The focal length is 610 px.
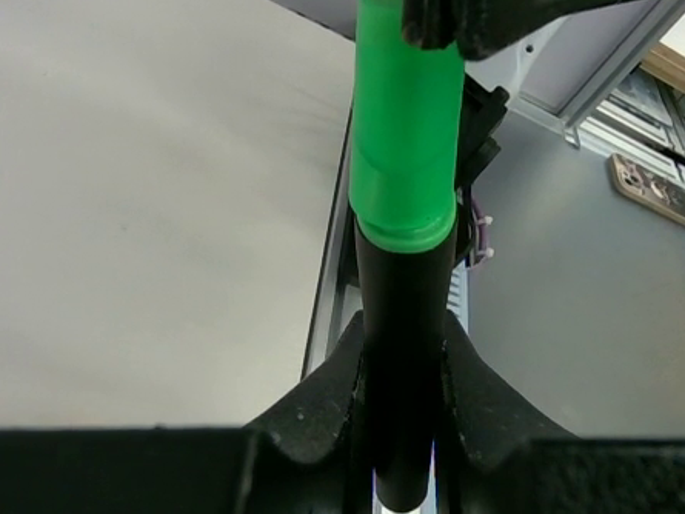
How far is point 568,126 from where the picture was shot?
0.787 metres

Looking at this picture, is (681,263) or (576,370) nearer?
(576,370)

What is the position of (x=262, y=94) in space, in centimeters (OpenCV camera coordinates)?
(-7.2, -14.9, 56.2)

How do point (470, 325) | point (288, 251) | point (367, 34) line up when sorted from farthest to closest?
point (470, 325)
point (288, 251)
point (367, 34)

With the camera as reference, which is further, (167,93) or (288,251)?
(167,93)

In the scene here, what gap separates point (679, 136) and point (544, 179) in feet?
1.389

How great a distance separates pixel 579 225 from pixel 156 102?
1.495 feet

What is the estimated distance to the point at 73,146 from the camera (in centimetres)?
44.3

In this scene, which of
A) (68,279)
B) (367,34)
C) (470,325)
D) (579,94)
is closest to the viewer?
(367,34)

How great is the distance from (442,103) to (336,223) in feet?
1.409

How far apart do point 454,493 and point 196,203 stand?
0.409 metres

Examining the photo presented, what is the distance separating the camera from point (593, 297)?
1.946ft

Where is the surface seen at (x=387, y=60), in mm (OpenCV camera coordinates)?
(6, -24, 73)

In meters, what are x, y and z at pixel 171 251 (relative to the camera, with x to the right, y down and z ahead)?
(-0.115, -0.004, 0.426)

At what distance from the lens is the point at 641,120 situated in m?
0.905

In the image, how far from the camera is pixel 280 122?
21.66 inches

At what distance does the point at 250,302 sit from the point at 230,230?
62mm

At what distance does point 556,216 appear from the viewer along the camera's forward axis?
65.0 centimetres

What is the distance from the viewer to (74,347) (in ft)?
1.193

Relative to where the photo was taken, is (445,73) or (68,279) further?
(68,279)

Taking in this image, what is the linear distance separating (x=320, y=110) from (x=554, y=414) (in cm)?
35.0

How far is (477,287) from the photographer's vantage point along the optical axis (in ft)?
1.747

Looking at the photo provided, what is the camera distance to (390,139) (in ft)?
0.258
